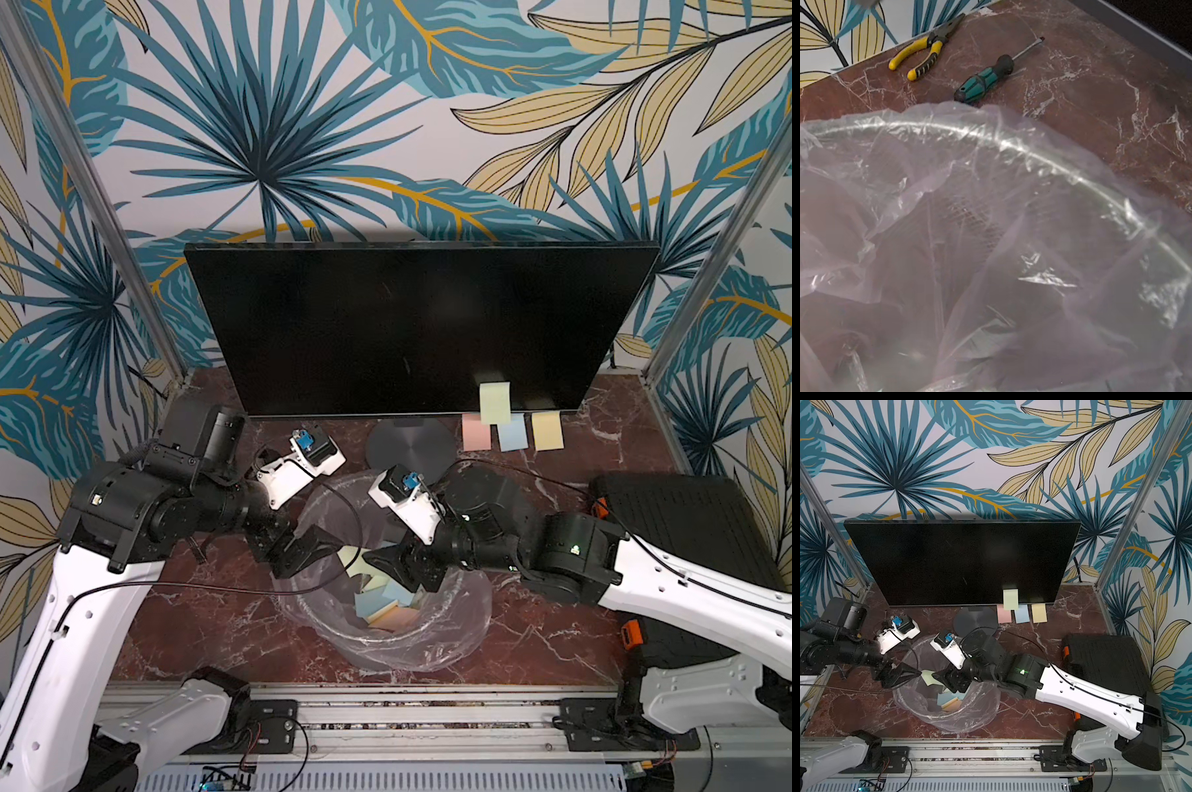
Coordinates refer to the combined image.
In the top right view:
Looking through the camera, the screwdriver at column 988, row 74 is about 0.547 meters away.
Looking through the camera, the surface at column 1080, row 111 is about 0.561 meters away.
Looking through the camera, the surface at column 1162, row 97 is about 0.587 meters away.
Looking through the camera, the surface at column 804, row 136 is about 0.148 meters away.
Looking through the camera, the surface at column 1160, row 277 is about 0.148 meters away.
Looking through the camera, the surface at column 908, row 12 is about 0.647 meters away.
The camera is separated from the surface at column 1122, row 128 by 0.552 meters.
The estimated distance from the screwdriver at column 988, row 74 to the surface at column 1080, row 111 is 0.127 meters.
